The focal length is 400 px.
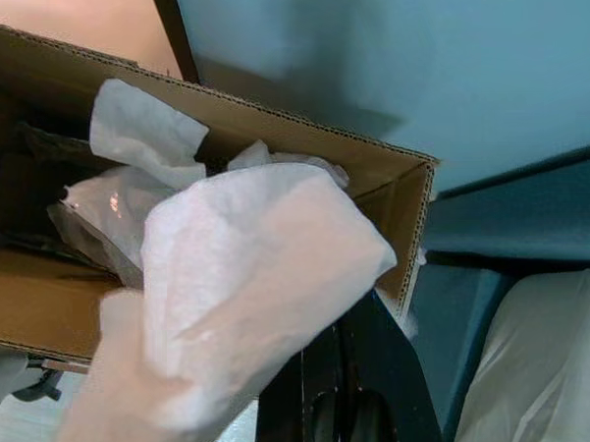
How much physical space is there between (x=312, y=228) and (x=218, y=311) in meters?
0.023

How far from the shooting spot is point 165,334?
64 millimetres

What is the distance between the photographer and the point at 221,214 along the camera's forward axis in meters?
0.069

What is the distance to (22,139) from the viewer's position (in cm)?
46.9

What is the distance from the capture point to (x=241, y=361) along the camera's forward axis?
2.44 inches

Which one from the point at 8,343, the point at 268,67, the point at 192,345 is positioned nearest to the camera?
the point at 192,345

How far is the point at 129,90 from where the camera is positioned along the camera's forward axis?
0.328 m

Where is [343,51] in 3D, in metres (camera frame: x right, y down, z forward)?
(0.044, -0.156, 0.362)

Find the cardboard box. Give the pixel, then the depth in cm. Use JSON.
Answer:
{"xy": [392, 196], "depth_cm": 39.2}

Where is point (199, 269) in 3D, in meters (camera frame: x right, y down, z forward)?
(-0.016, 0.008, 0.066)

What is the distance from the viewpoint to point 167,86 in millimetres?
316

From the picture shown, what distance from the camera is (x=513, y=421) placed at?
46.7 centimetres

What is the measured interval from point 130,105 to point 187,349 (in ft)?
1.053

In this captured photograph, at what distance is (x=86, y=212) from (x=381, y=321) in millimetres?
325

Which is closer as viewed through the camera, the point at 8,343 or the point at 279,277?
the point at 279,277

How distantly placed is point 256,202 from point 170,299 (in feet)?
0.074

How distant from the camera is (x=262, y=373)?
0.063 metres

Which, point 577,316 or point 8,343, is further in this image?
point 577,316
